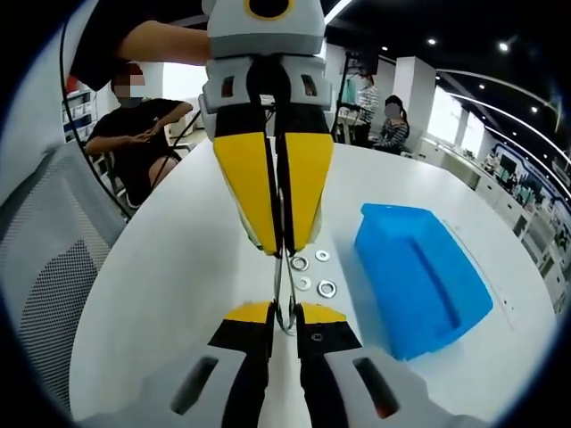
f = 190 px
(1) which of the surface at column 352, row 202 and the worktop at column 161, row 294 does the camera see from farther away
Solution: the surface at column 352, row 202
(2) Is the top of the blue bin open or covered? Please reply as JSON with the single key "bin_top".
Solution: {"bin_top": "open"}
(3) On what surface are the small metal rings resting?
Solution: The small metal rings are resting on the white table.
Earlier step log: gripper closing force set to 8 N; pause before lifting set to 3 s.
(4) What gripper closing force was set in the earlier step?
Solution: The gripper closing force was set to 8 N.
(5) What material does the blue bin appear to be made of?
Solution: The blue bin appears to be made of plastic.
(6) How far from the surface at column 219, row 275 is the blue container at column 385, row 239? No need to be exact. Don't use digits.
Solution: one hundred fifty-eight millimetres
